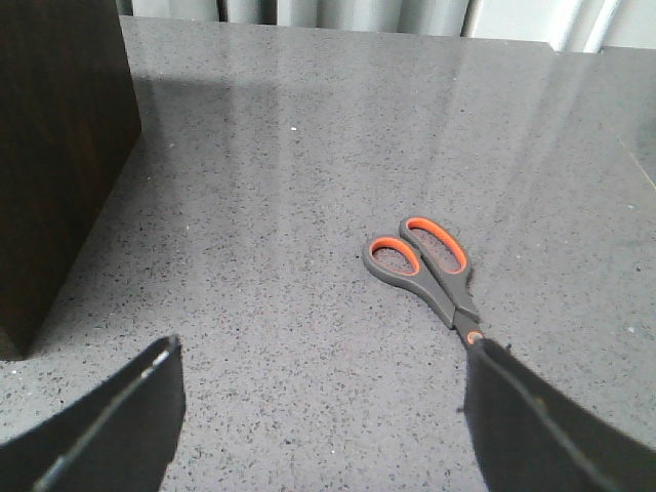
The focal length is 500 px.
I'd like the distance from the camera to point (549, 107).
Looks like 56.9 centimeters.
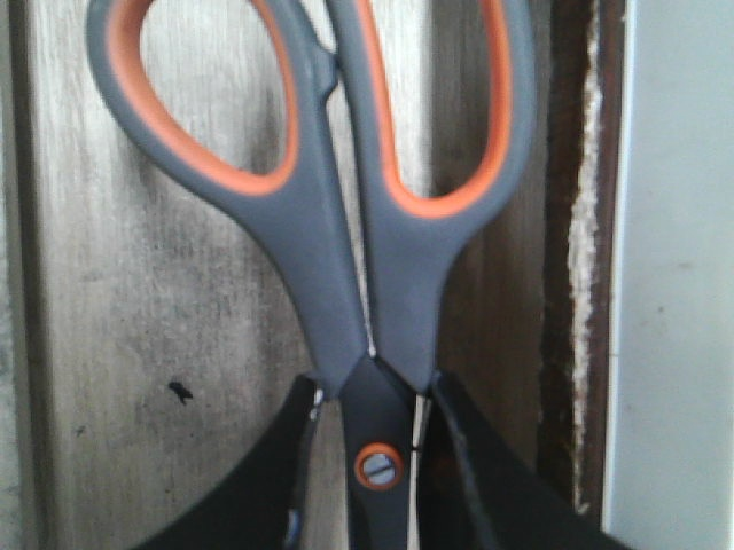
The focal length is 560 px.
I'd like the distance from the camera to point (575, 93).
Looks like 12.6 centimeters.
